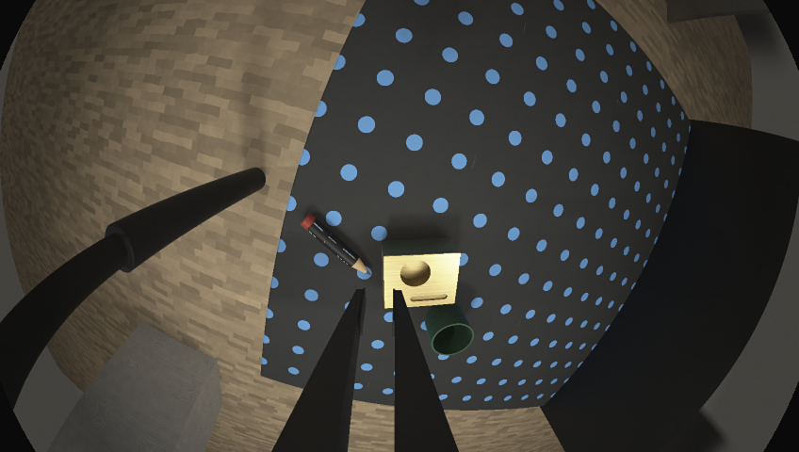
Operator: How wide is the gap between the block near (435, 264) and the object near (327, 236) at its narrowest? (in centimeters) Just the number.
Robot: 1.5
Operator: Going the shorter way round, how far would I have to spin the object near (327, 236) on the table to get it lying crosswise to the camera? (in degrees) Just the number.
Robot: 46
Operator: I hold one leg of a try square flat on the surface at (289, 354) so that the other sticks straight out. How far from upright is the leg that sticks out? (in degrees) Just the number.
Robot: 0
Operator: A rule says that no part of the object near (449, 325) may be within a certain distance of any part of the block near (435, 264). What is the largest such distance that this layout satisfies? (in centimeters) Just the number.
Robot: 3.0
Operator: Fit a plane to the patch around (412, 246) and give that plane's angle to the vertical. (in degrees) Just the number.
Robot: 0
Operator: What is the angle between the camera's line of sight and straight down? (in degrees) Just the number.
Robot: 20
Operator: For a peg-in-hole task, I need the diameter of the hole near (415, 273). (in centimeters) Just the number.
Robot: 3.5
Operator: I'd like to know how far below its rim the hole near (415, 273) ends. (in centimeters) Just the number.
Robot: 1.7
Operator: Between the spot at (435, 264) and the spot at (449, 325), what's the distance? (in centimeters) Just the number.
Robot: 9.3
